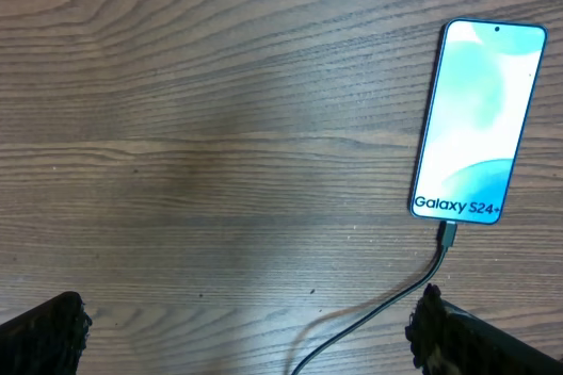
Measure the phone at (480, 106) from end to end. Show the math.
True size ≈ 15.8 cm
Endpoints: (459, 221), (497, 21)
Size in pixels = √((497 - 459)² + (221 - 21)²) = 204 px
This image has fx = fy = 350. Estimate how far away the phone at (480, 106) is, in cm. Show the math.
Distance from the camera = focal length · true size / size in pixels = 350 · 15.8 / 204 = 27.1 cm
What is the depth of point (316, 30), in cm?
27.5
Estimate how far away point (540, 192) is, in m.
0.291
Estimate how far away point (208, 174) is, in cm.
30.4
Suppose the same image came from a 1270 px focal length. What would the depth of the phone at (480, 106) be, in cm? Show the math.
Distance from the camera = focal length · true size / size in pixels = 1270 · 15.8 / 204 = 98.4 cm
